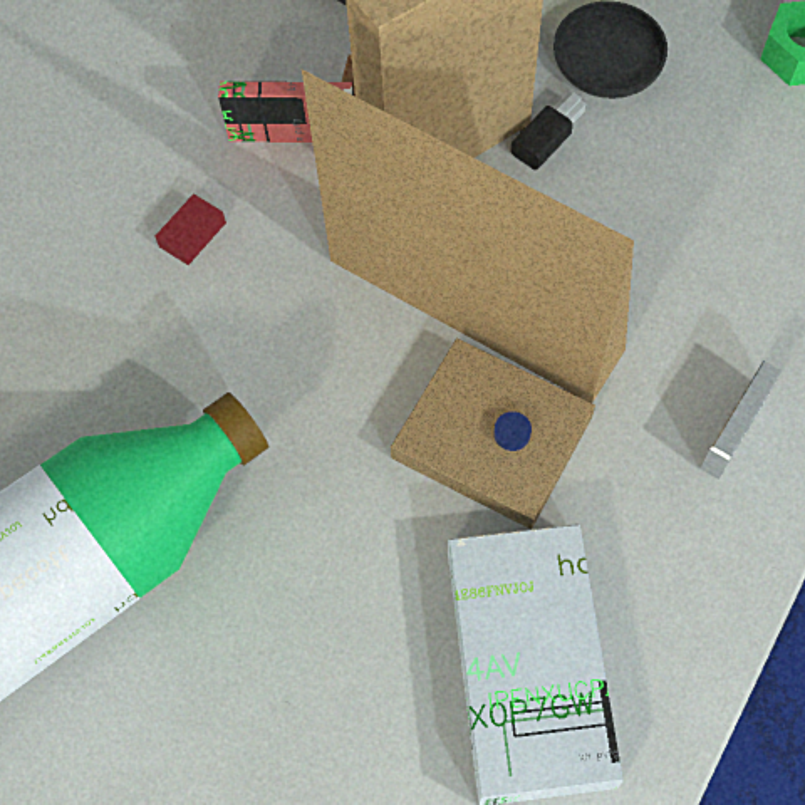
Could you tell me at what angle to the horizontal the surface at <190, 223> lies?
0°
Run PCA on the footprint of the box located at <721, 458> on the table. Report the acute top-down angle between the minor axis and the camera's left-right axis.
37°
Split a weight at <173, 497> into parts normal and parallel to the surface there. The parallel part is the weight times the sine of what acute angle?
49°
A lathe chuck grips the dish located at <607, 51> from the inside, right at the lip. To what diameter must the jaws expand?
6 centimeters
